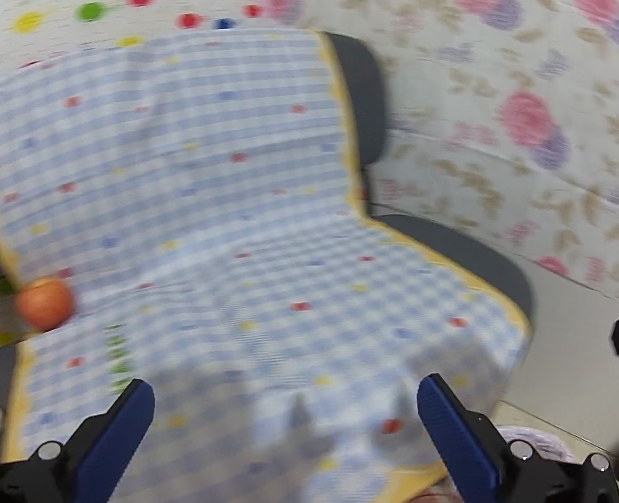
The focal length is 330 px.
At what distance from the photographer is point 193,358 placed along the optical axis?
0.275m

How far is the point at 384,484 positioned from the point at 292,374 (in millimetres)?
123

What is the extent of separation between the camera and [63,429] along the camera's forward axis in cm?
20.1

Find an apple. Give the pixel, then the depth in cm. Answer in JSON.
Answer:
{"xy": [45, 303], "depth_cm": 30.7}

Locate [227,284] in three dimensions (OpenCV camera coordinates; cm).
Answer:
(-9.9, 4.0, 39.1)

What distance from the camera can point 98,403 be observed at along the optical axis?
231 millimetres

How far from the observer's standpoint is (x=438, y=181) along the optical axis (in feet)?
2.184

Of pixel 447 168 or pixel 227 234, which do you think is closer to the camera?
pixel 227 234

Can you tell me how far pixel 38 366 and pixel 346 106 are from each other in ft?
1.978

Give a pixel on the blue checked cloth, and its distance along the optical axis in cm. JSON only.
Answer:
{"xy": [233, 252], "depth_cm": 47.7}

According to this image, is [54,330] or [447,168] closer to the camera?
[54,330]

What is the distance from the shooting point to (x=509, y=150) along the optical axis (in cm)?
53.7

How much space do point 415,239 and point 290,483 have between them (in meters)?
0.408

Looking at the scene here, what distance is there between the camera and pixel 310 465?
0.217 m

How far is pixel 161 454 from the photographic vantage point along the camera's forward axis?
7.58 inches

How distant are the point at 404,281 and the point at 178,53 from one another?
1.480 feet

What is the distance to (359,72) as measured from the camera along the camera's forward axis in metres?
0.540

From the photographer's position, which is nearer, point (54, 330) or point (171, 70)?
point (54, 330)

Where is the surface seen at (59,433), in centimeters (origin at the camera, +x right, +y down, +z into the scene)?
(-22.2, 15.7, 19.5)
